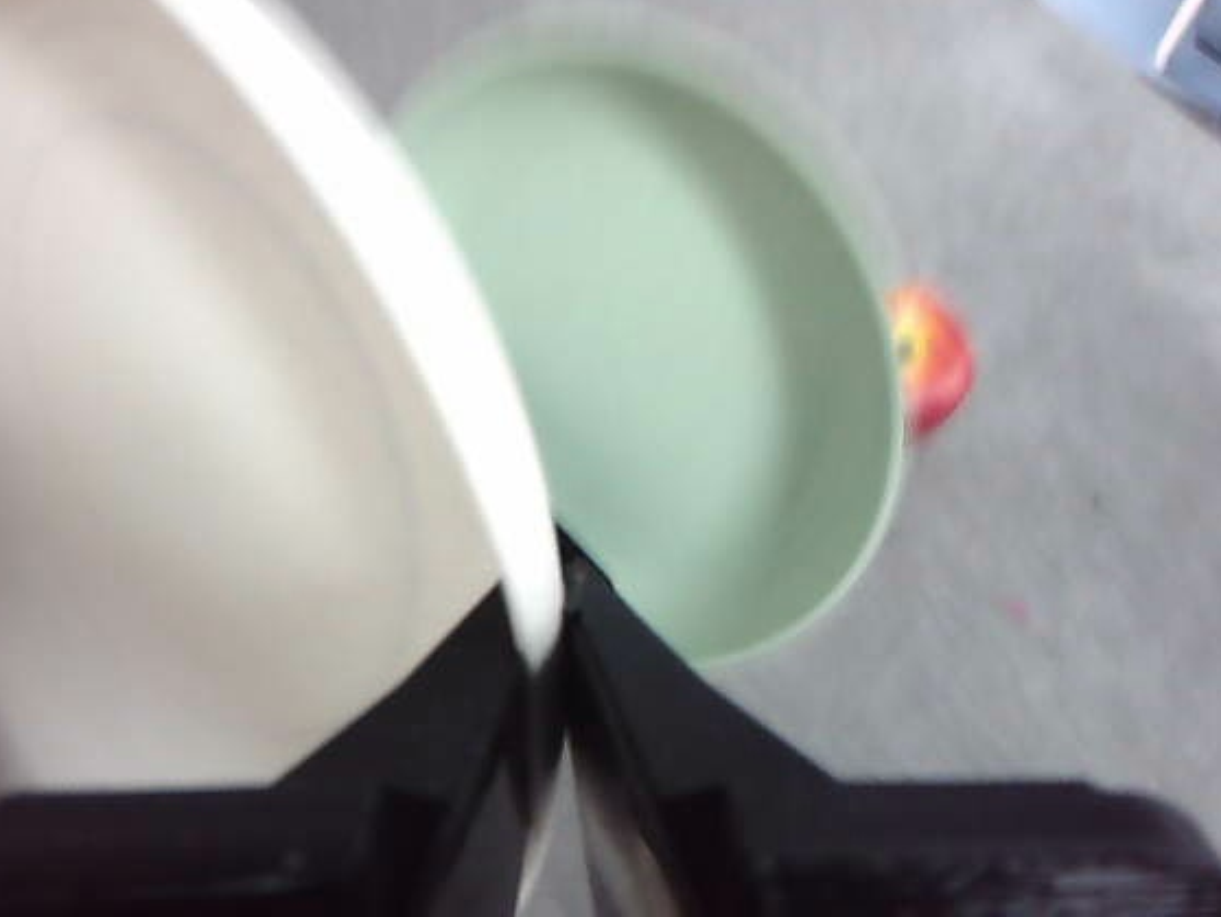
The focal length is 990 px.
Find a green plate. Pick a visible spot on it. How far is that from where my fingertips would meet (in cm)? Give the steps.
Where the fingertips would meet: pixel (549, 593), depth ≈ 13.3 cm
Green plate: pixel (644, 215), depth ≈ 30.2 cm
Ahead = object depth - fingertip depth = 30.2 - 13.3 = 16.9 cm
Right of the fingertips ≈ 2.9 cm
Down from the fingertips ≈ -8.1 cm
Straight-line distance = √(ahead² + right² + down²) = √(16.9² + 2.9² + (-8.1)²) = 19.0 cm
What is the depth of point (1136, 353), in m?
0.55
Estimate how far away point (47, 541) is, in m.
0.18
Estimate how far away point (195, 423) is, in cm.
15.6
